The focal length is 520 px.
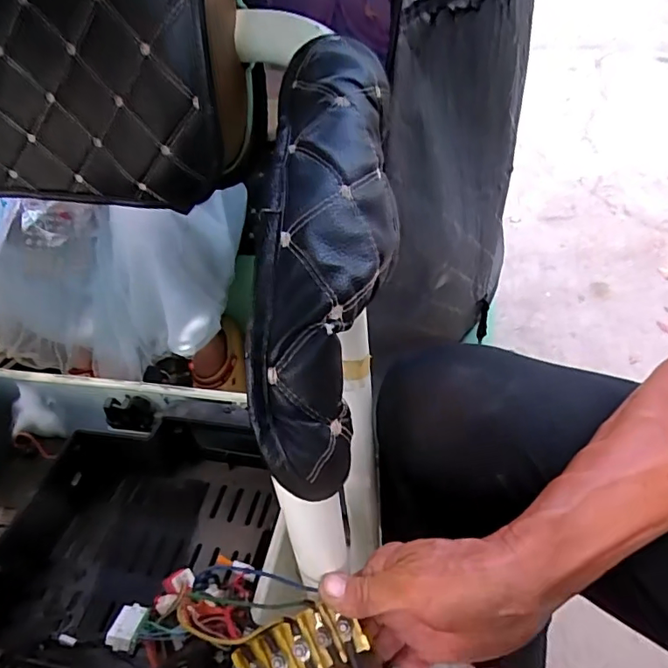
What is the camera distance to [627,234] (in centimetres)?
153.3

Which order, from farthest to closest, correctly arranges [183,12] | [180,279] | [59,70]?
1. [180,279]
2. [59,70]
3. [183,12]

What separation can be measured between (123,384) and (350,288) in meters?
0.434

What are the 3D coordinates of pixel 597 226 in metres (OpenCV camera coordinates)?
(0.795, -0.325, 1.576)

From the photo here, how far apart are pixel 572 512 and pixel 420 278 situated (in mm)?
351

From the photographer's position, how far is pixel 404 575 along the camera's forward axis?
0.310 m

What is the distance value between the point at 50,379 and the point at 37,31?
382mm

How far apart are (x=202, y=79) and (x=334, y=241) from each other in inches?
6.36

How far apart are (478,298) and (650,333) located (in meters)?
0.667

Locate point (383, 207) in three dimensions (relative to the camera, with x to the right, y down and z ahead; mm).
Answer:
(26, -66, 274)

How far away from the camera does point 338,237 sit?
23.9 cm

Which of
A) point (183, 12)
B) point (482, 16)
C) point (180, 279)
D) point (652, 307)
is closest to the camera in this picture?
point (183, 12)

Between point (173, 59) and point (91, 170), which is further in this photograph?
point (91, 170)

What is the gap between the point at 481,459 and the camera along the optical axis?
1.225ft

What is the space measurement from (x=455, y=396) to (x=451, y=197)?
0.283m

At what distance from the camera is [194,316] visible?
26.56 inches

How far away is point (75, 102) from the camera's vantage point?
0.361m

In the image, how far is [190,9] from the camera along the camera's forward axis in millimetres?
301

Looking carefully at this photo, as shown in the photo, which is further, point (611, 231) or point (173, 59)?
point (611, 231)

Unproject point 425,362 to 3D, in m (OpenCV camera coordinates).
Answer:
(0.072, 0.022, 0.410)

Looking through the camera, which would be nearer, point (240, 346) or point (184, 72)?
point (184, 72)

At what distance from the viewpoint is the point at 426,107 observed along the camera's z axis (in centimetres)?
48.6

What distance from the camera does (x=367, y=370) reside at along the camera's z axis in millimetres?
397
